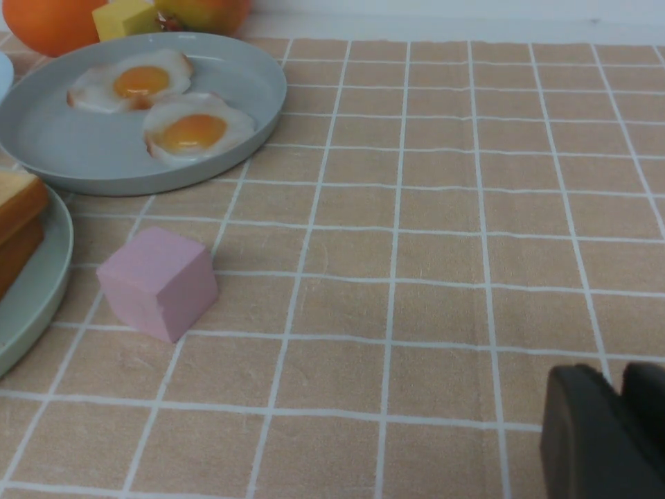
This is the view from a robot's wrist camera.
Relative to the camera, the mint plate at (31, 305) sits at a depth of 0.310 m.
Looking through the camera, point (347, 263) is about 0.327 m away.
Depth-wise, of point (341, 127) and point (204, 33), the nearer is point (341, 127).
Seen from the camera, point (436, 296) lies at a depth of 0.307 m.
